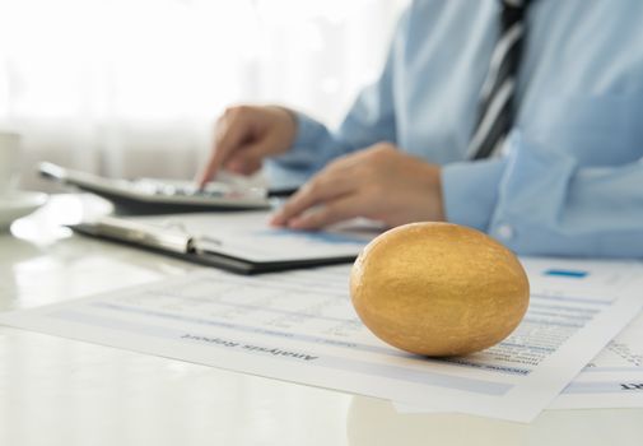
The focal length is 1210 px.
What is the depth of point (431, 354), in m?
0.660
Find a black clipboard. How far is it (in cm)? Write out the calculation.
Location: (191, 247)
Endpoints: (69, 227), (352, 260)
Size in pixels = sqrt((352 - 69)^2 + (260 - 227)^2) = 285 px
Real size: about 22.0 cm
Depth = focal length * real size / size in pixels = 1210 * 22.0 / 285 = 93.4 cm
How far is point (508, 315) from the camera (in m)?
0.650
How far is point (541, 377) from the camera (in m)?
0.640
